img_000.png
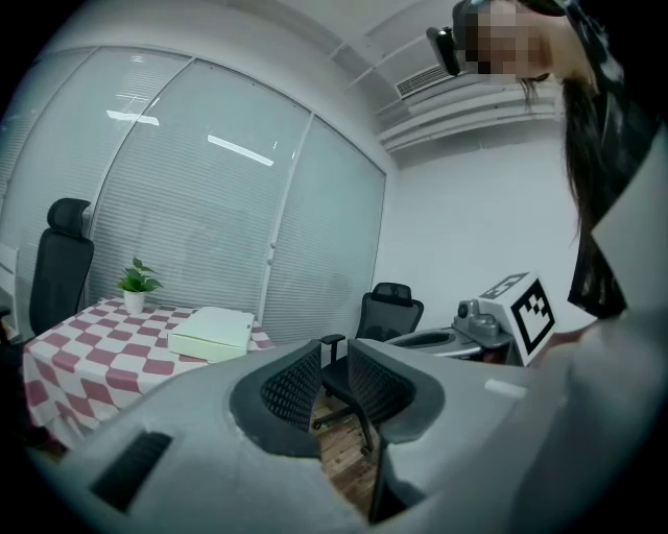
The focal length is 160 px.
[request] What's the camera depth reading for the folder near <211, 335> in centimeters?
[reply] roughly 39.0 cm
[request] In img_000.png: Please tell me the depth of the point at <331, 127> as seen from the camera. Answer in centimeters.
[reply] roughly 116.7 cm
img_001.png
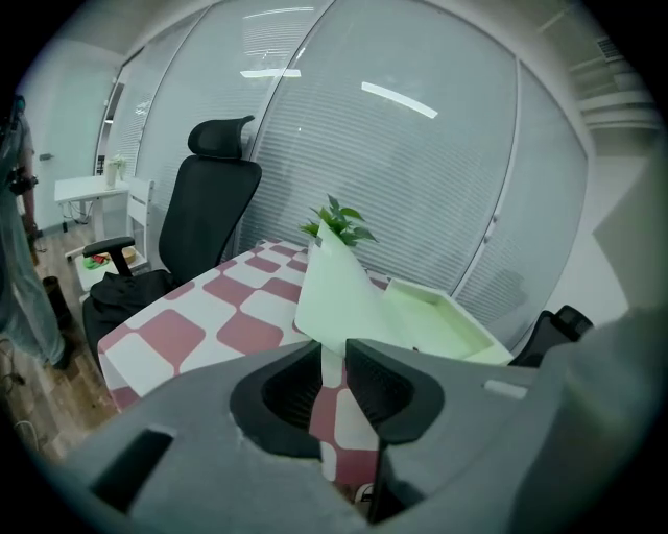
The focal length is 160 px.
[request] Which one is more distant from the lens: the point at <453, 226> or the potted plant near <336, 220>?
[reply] the point at <453, 226>
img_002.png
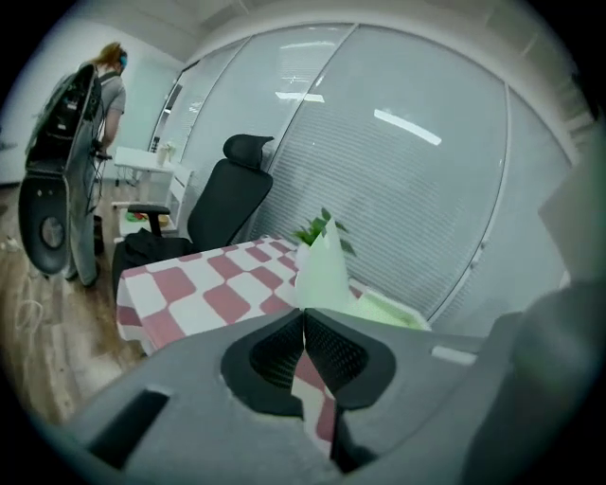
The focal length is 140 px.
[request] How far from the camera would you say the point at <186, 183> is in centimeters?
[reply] roughly 73.6 cm
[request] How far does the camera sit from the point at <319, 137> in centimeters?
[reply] roughly 58.9 cm
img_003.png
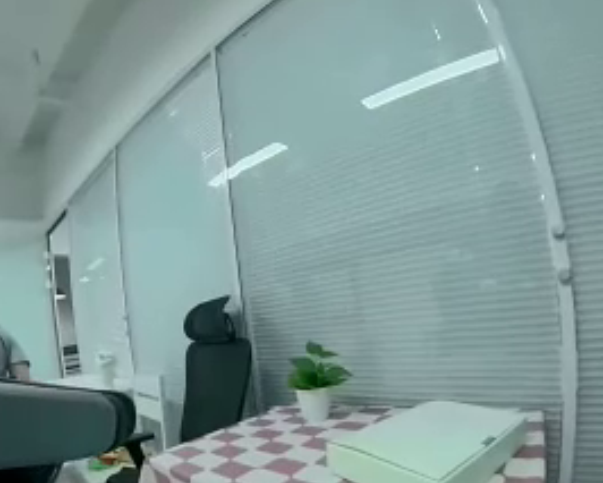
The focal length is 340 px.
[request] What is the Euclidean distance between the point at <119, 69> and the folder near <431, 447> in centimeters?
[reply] roughly 280.2 cm
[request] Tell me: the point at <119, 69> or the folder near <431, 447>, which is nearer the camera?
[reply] the folder near <431, 447>
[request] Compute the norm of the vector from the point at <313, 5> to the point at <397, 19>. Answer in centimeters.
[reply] roughly 37.7 cm
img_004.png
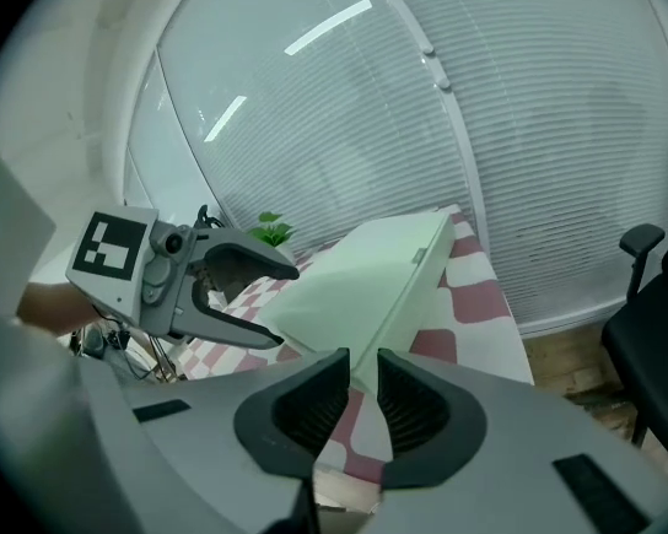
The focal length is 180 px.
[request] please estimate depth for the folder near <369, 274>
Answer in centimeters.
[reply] roughly 23.7 cm
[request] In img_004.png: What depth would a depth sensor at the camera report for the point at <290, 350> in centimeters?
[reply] roughly 28.4 cm
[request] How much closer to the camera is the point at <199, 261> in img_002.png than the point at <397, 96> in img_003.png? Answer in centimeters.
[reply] 77.3 cm
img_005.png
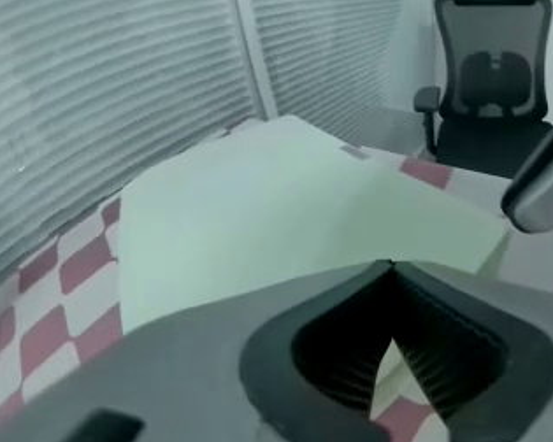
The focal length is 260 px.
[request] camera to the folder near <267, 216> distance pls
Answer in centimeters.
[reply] roughly 21.5 cm
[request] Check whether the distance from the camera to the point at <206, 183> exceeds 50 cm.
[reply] no
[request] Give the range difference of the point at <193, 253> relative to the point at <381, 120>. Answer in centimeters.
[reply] roughly -73.6 cm
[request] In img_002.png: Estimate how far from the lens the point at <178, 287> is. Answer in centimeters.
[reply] roughly 20.8 cm
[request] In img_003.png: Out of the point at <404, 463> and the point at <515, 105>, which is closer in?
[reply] the point at <404, 463>
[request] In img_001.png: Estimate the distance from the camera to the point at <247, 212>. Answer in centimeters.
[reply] roughly 62.2 cm
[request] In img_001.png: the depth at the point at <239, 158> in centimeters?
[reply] roughly 41.8 cm
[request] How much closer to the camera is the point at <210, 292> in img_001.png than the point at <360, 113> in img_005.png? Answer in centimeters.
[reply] 61.1 cm
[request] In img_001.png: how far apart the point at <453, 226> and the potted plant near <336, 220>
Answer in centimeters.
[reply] roughly 54.2 cm
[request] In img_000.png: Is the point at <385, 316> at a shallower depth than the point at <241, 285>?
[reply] no
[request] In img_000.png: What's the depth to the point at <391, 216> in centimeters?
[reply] roughly 175.0 cm
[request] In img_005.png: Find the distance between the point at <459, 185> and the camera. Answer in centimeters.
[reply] roughly 24.4 cm
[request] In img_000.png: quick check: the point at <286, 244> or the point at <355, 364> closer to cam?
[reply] the point at <355, 364>
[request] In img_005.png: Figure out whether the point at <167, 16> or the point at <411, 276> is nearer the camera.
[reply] the point at <411, 276>
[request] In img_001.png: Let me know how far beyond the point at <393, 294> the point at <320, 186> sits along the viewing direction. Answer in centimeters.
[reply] roughly 10.6 cm
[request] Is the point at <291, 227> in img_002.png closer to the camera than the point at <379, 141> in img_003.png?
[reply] yes
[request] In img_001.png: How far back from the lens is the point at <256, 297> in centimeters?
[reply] roughly 27.2 cm
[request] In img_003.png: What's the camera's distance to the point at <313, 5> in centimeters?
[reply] roughly 128.4 cm
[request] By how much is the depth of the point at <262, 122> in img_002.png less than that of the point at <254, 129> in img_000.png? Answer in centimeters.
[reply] 12.4 cm
